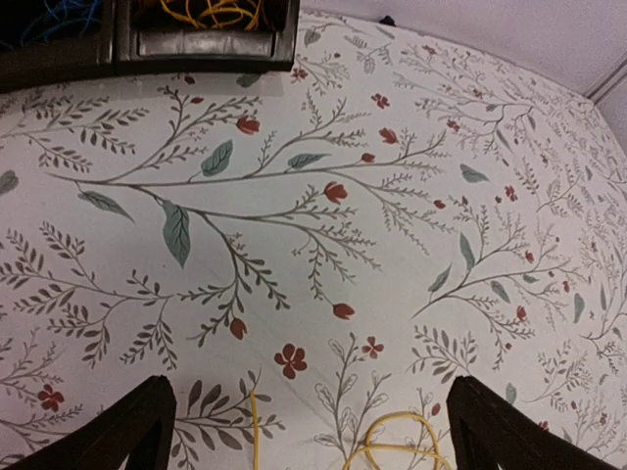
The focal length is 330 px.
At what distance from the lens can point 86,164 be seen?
0.17m

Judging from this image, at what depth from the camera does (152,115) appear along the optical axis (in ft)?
0.65

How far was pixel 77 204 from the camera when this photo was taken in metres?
0.16

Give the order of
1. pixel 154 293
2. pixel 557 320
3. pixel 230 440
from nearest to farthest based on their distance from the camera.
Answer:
pixel 230 440 → pixel 154 293 → pixel 557 320

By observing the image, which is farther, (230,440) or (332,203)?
(332,203)

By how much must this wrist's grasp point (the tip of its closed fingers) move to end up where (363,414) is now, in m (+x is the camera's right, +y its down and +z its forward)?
(0.028, 0.045, 0.062)

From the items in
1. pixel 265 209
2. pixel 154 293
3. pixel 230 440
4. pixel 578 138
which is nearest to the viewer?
pixel 230 440

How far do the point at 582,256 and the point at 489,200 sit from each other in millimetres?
140

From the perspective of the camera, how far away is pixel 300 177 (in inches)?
8.15

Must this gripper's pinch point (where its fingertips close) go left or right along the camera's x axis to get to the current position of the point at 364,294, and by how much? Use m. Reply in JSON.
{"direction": "right", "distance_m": 0.030}

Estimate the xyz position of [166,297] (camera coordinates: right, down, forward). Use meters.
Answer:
(-0.073, 0.034, 0.156)

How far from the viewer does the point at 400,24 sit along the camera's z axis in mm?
375

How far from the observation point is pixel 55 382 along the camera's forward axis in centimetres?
12.1

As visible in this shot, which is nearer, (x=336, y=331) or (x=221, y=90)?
(x=336, y=331)

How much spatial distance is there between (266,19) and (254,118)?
8.6 cm

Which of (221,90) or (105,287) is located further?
(221,90)

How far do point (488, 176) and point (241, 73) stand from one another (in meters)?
0.22

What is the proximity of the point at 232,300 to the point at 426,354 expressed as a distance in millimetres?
115

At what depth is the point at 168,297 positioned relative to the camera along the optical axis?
0.16 meters

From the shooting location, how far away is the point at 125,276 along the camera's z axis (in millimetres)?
154

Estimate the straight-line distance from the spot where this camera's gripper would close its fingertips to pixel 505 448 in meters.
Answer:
0.06

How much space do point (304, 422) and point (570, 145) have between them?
0.47 m

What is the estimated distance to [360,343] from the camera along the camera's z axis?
17.2cm

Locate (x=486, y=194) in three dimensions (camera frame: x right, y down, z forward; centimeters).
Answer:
(14.6, -3.0, 25.0)

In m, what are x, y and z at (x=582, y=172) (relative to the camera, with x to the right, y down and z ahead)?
(0.356, -0.076, 0.333)

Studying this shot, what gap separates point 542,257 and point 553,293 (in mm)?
33

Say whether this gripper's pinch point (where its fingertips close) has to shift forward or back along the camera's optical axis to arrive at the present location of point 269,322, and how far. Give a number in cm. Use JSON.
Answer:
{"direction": "forward", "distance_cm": 7.2}
